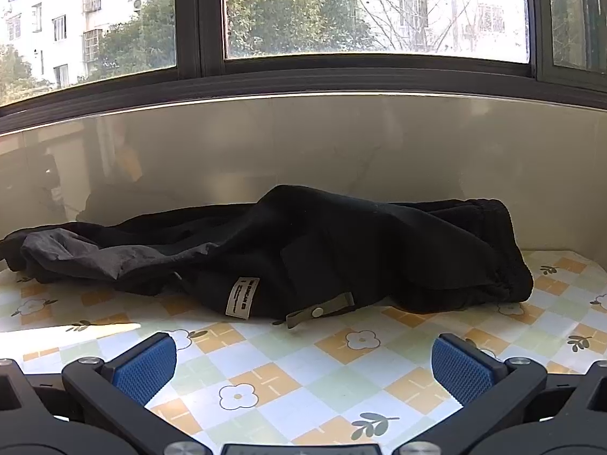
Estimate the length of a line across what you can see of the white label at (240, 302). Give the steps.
Actual size ≈ 5.5 cm
Edge pixels: (236, 318), (247, 278)
Apparent size = sqrt((247 - 236)^2 + (318 - 278)^2) = 41 px
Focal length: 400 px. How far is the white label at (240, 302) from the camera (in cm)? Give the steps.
Depth = focal length * actual size / apparent size = 400 * 5.5 / 41 = 53.7 cm
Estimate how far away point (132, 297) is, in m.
0.58
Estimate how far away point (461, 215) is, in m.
0.52
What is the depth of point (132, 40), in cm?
81.5
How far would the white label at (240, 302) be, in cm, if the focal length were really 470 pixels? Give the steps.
Depth = focal length * actual size / apparent size = 470 * 5.5 / 41 = 63.0 cm
